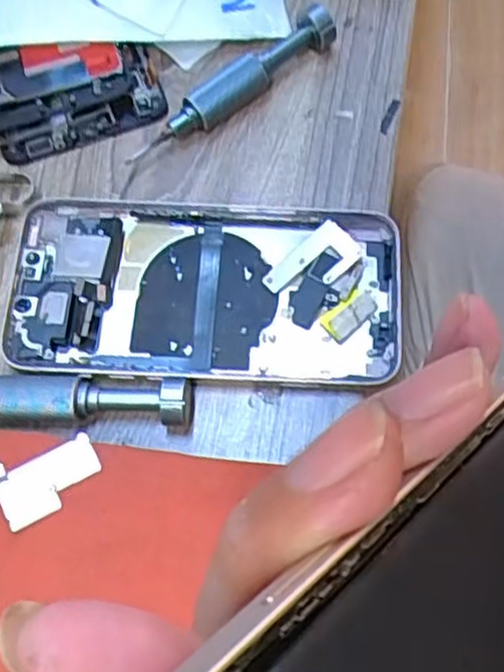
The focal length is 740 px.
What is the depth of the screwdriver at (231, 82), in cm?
31.3
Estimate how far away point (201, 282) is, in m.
0.280
